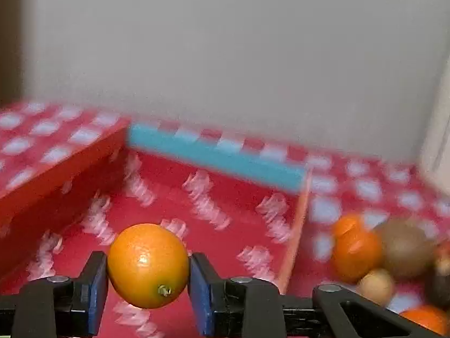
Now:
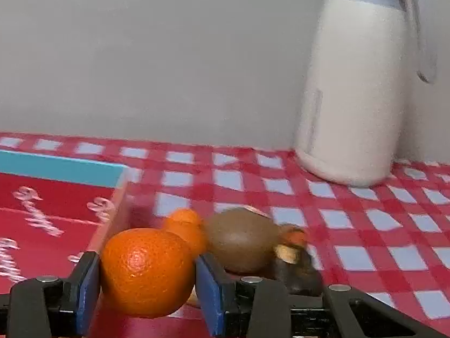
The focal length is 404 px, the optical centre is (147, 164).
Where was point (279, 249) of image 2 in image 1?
[438, 261]
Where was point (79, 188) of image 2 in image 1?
[247, 186]
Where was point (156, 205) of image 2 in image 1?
[313, 208]
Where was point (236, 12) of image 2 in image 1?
[375, 26]
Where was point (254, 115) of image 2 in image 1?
[379, 129]
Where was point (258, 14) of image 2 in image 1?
[394, 31]
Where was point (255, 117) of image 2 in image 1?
[380, 130]
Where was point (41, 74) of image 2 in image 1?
[177, 63]
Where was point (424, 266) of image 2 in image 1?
out of view
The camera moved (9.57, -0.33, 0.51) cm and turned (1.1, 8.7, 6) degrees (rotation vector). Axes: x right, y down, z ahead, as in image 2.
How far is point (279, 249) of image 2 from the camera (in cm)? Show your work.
Match in image 1: (438, 261)
Lens distortion: too large to triangulate
Depth by eye ≈ 26.3 cm
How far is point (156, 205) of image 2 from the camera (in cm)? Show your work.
Match in image 1: (313, 208)
Lens distortion: too large to triangulate
Depth by eye ≈ 37.8 cm
